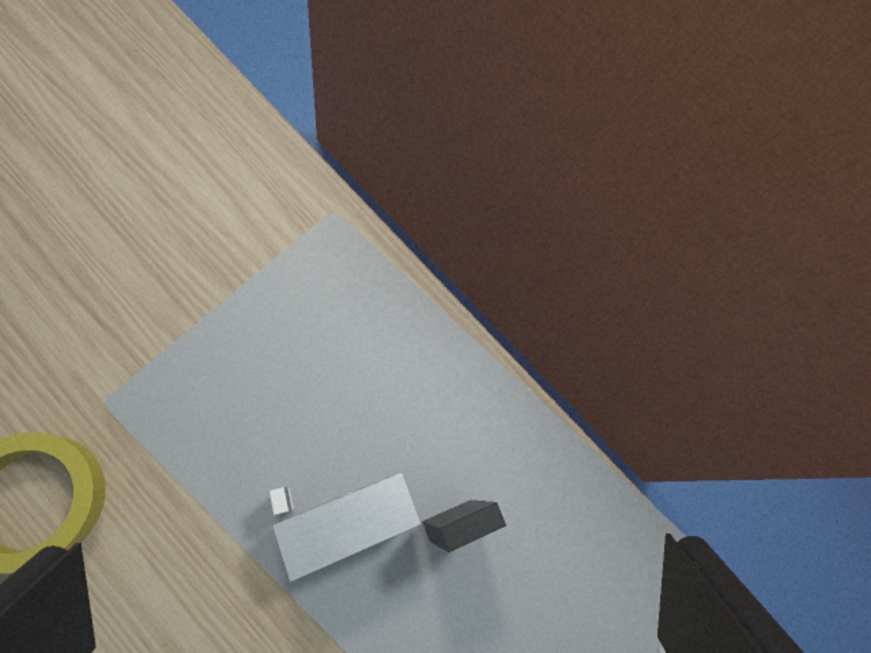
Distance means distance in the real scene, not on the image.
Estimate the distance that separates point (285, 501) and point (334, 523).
4.2 cm.
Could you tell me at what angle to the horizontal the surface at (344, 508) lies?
0°.
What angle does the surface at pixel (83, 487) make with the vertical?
90°.
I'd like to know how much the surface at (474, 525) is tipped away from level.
0°.
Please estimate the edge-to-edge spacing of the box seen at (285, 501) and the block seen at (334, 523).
0.5 cm.
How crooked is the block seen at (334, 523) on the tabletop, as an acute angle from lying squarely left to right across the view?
22°.
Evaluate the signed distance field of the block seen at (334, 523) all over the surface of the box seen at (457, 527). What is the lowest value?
1.0 cm.
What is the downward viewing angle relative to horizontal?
71°.
